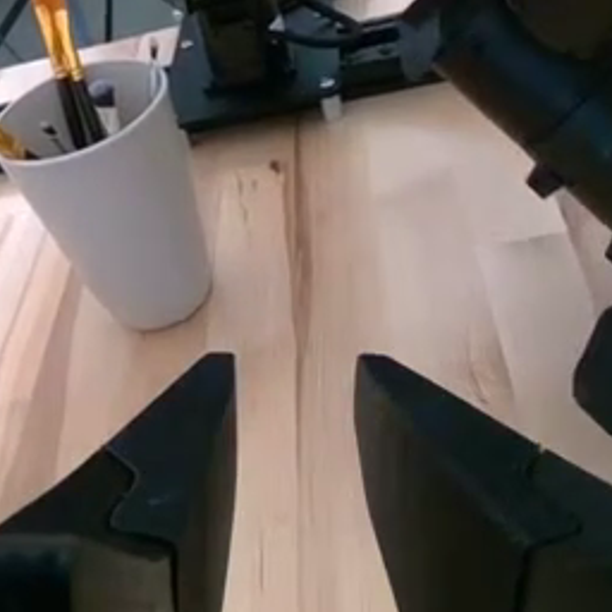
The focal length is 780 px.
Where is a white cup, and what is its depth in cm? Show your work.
Location: (108, 192)
Edge pixels: (43, 223), (193, 173)
Apparent size = sqrt((193 - 43)^2 + (223 - 173)^2) = 158 px
Physical size: about 7.4 cm
Depth = focal length * physical size / apparent size = 780 * 7.4 / 158 = 36.5 cm
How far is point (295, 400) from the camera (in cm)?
35.0
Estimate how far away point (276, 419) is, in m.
0.344
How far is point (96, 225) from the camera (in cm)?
34.9
